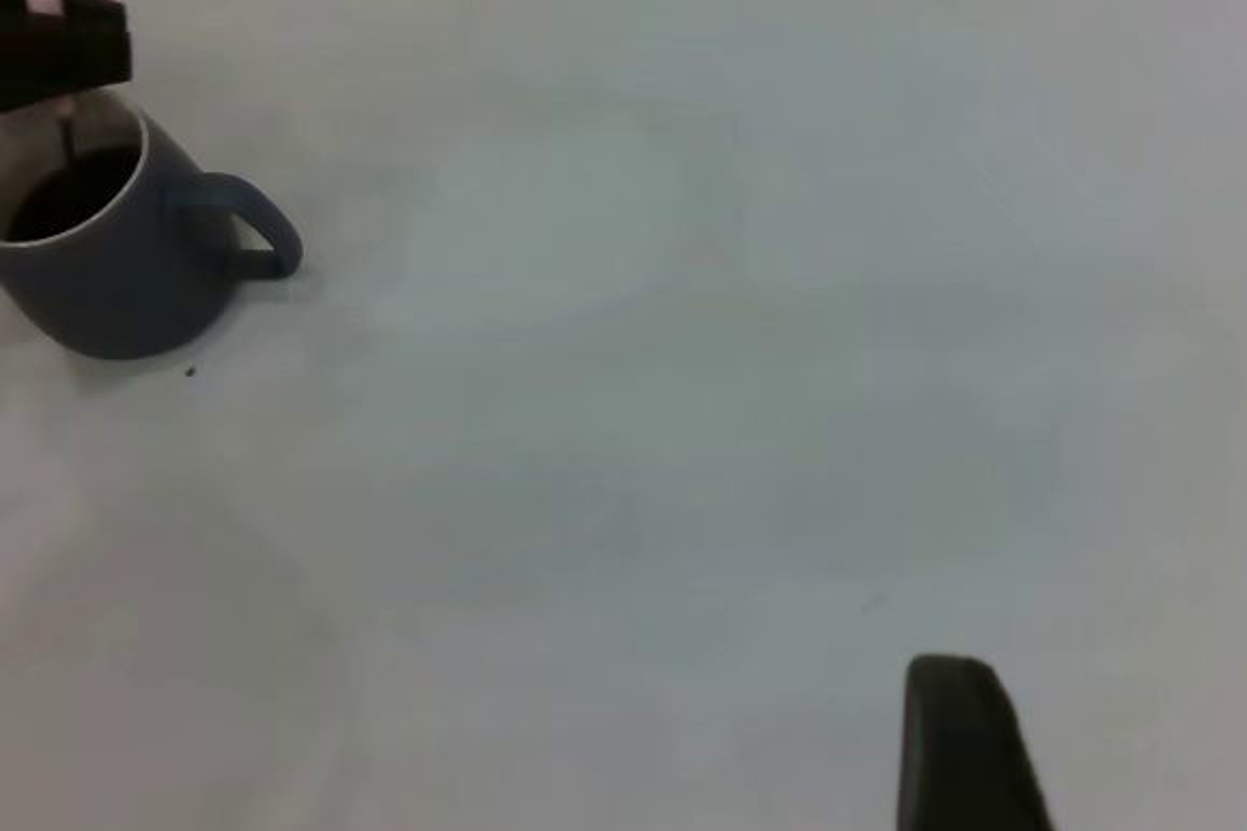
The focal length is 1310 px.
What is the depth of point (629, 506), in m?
0.518
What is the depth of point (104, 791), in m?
0.480
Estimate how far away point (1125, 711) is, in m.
0.463
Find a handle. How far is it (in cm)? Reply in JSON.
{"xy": [212, 192], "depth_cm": 53.0}
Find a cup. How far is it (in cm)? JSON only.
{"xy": [121, 257], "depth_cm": 51.3}
